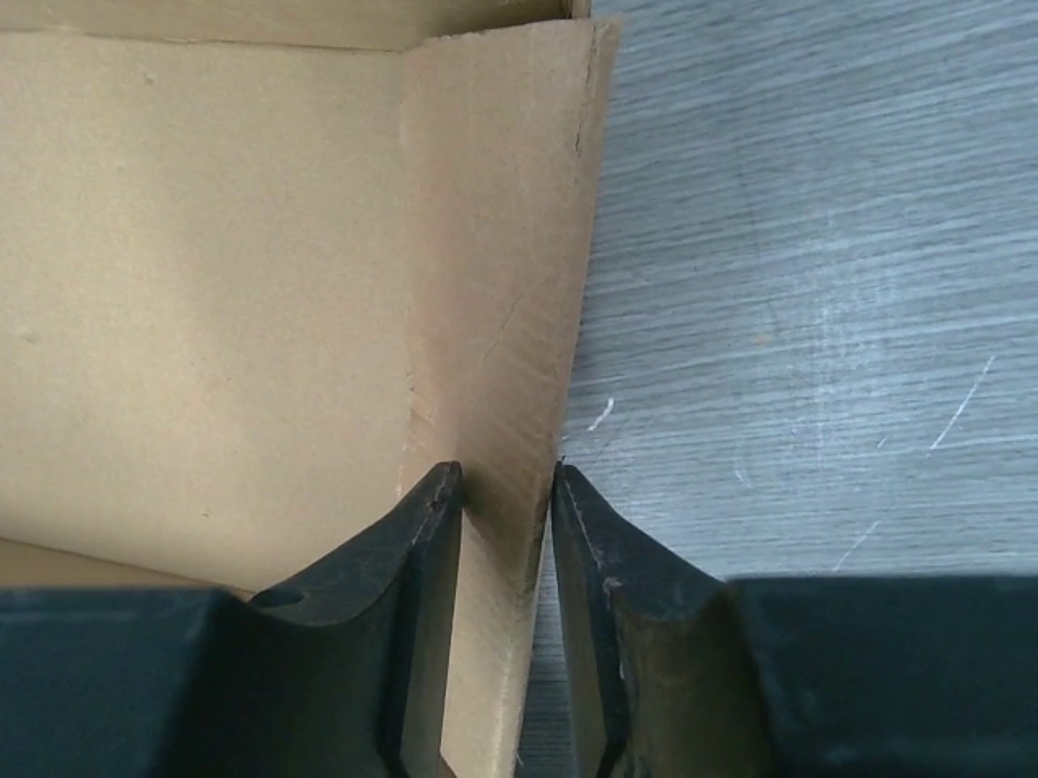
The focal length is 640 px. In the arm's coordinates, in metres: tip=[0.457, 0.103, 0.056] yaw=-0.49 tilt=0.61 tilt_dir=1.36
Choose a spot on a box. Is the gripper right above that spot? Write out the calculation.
Box: at (297, 219)
Going straight down, the gripper lands at: (500, 472)
Gap right in the image ≈ -0.063 m
Gap up in the image ≈ 0.057 m
Image right, in the arm's axes = (cos(yaw), sin(yaw)) = (cos(-0.49), sin(-0.49)) = (0.882, -0.471)
Image up, in the arm's axes = (-sin(yaw), cos(yaw)) = (0.471, 0.882)
Move = gap right · image right + gap up · image up = -0.063 · (0.882, -0.471) + 0.057 · (0.471, 0.882) = (-0.029, 0.080) m
New position = tip + move = (0.457, 0.103) + (-0.029, 0.080) = (0.428, 0.183) m
Distance to move = √((-0.029)² + 0.080²) = 0.085 m
Lined up (within 0.02 m)? 0.085 ≥ 0.02, so no
